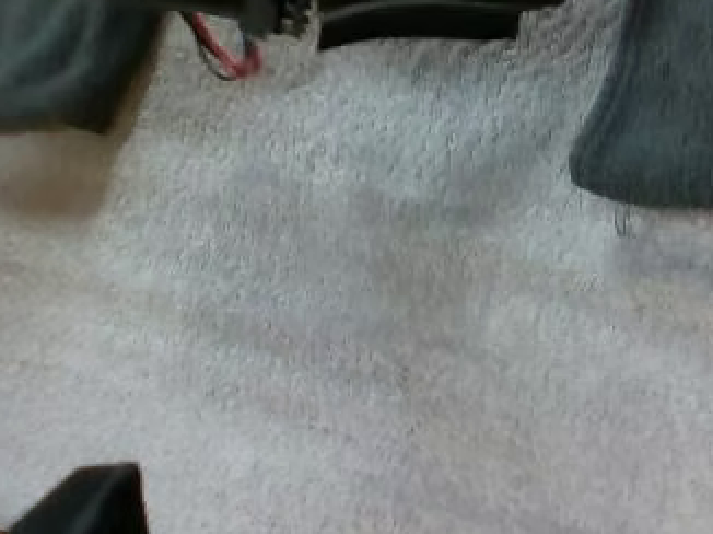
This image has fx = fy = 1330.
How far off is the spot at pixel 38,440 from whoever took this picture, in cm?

53.1 cm, roughly.

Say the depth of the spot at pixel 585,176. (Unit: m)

Depth: 0.388 m.

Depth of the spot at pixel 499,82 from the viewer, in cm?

41.1 cm.

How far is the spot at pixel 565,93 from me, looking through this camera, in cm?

Around 39.6 cm.

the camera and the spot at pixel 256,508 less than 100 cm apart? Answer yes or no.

yes

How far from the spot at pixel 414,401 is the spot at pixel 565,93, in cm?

Roughly 10.6 cm.

